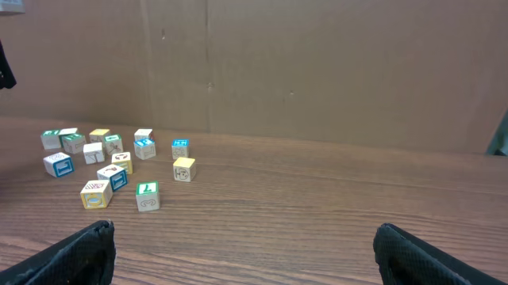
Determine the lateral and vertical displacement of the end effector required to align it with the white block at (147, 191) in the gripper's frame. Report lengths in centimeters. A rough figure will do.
15 to the left / 15 down

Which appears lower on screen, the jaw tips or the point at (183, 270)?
the point at (183, 270)

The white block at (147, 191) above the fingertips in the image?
yes

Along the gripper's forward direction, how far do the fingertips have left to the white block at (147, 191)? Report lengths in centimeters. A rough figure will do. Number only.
23

